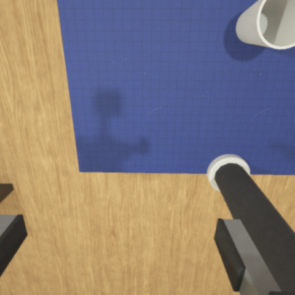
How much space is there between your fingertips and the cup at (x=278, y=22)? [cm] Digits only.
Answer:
41.4
